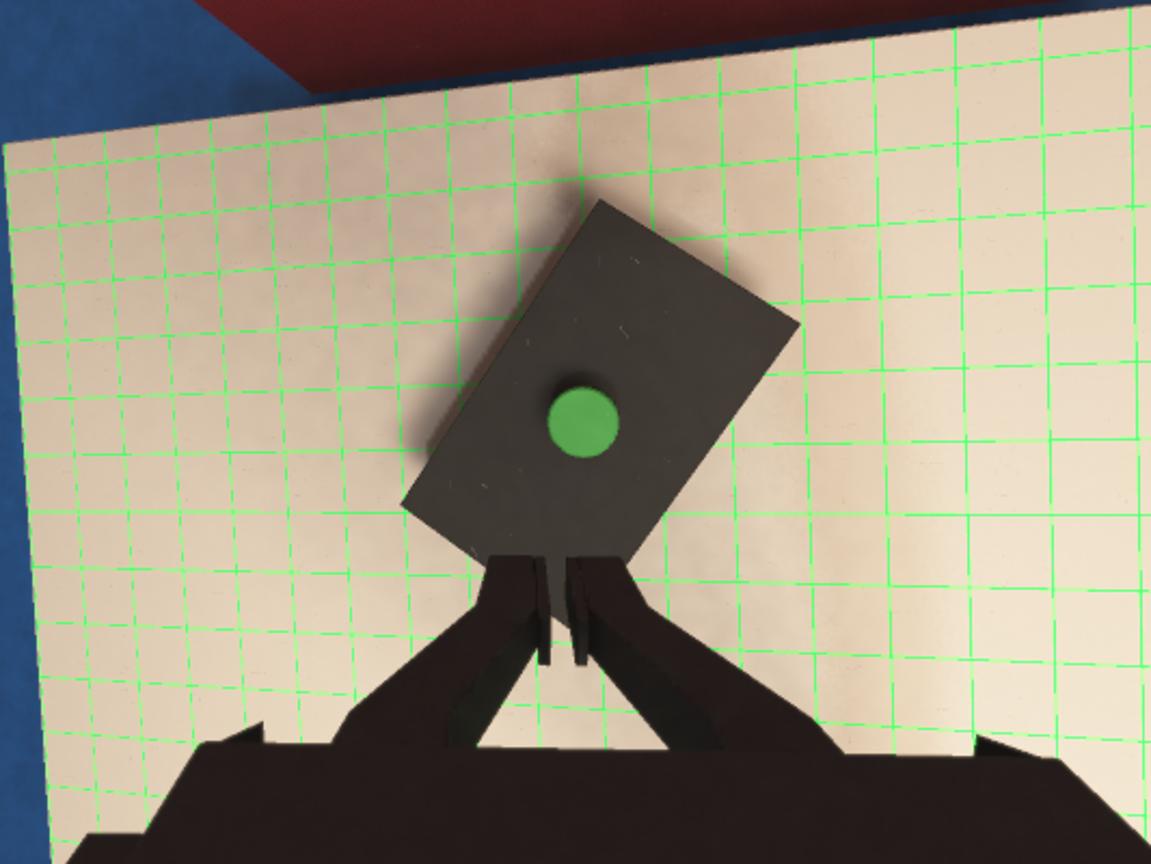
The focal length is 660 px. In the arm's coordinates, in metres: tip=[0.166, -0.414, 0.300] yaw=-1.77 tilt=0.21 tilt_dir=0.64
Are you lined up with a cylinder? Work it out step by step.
Cylinder: pixel (584, 420)
Spot straight below the gripper: (593, 424)
Gap right in the picture ≈ -0.006 m
Gap up in the picture ≈ 0.003 m
Picture right, in the arm's axes = (cos(yaw), sin(yaw)) = (cos(-1.77), sin(-1.77)) = (-0.198, -0.980)
Picture up, in the arm's axes = (-sin(yaw), cos(yaw)) = (0.980, -0.198)
Move = gap right * picture right + gap up * picture up = -0.006 * (-0.198, -0.980) + 0.003 * (0.980, -0.198) = (0.004, 0.005) m
New position = tip + move = (0.166, -0.414) + (0.004, 0.005) = (0.170, -0.409) m
Distance to move = sqrt(0.004^2 + 0.005^2) = 0.006 m
Lined up (within 0.02 m)? 0.006 < 0.02, so yes
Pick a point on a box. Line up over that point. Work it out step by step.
Box: pixel (627, 348)
Spot straight below the gripper: (593, 424)
Gap right in the picture ≈ 0.019 m
Gap up in the picture ≈ 0.043 m
Picture right, in the arm's axes = (cos(yaw), sin(yaw)) = (cos(-1.77), sin(-1.77)) = (-0.198, -0.980)
Picture up, in the arm's axes = (-sin(yaw), cos(yaw)) = (0.980, -0.198)
Move = gap right * picture right + gap up * picture up = 0.019 * (-0.198, -0.980) + 0.043 * (0.980, -0.198) = (0.038, -0.027) m
New position = tip + move = (0.166, -0.414) + (0.038, -0.027) = (0.204, -0.441) m
Distance to move = sqrt(0.038^2 + (-0.027)^2) = 0.047 m
Lined up already (within 0.02 m)? 0.047 >= 0.02, so no
